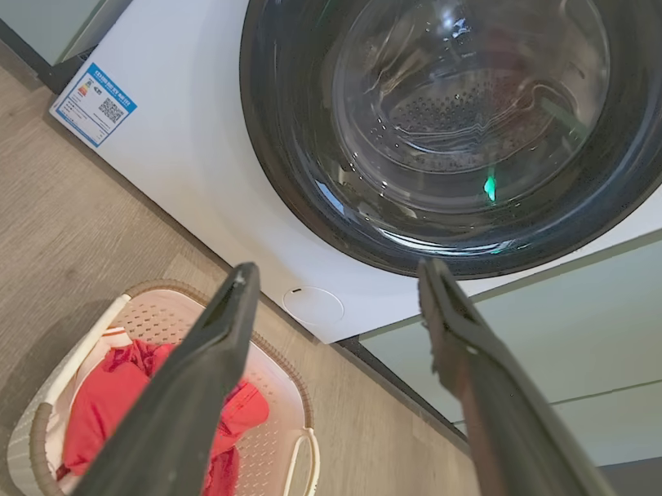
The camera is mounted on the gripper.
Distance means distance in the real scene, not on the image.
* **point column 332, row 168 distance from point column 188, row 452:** 44.7 cm
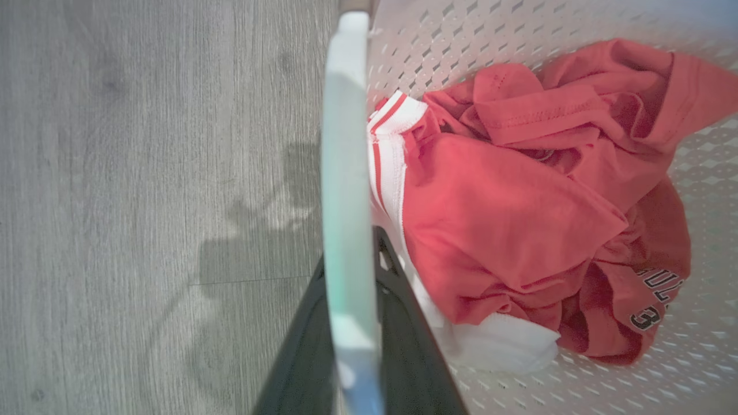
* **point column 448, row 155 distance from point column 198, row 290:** 21.6 cm
